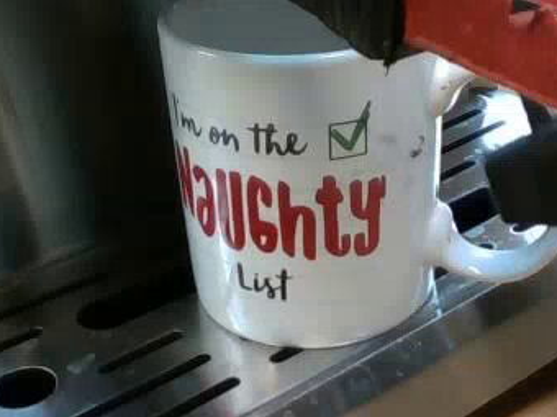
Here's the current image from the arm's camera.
1. distance camera point 241,48
Tell me briefly.
Looks like 26.4 cm.
2. I want to know how far point 279,136 is from the camera. Answer in a sentence.
It's 26.9 cm away.
3. What's the depth to point 375,169? Tell me briefly.
27.9 cm, roughly.
4. distance camera point 238,48
Tell me briefly.
Depth: 26.4 cm.
